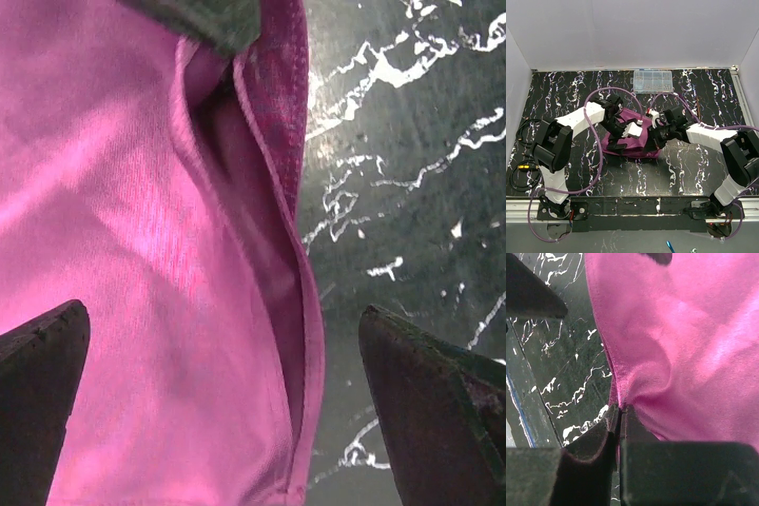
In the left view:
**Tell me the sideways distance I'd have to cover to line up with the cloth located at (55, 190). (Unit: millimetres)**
66 millimetres to the left

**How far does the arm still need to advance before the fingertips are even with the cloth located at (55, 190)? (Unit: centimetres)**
About 5.2 centimetres

